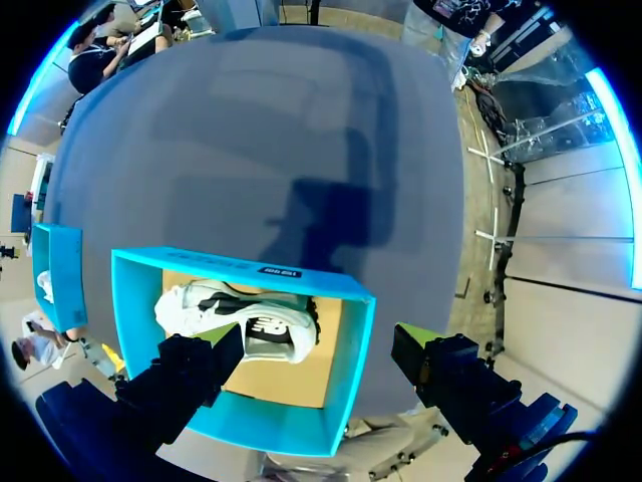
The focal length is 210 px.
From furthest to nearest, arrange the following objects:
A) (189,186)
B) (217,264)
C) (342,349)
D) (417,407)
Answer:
(417,407), (189,186), (342,349), (217,264)

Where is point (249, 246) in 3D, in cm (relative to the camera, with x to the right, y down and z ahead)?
(-12.0, 0.2, 34.9)

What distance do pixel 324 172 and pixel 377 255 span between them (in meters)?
0.172

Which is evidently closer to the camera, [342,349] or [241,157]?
[342,349]

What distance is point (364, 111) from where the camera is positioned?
1.169 ft

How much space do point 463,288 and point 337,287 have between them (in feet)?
4.461

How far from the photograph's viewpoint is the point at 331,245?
1.167 ft

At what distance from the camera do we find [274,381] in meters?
0.346

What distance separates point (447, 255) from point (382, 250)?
0.478 ft

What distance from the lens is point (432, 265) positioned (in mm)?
366

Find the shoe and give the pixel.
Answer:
[242, 321]

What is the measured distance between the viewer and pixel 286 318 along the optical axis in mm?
263

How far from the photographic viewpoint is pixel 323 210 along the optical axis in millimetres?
354

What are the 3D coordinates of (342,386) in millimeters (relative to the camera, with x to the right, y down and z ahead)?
(33, 201, 255)

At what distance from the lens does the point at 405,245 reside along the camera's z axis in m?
0.362

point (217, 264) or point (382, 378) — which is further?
point (382, 378)

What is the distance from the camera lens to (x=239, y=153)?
13.64 inches

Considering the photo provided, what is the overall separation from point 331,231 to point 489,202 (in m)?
1.515
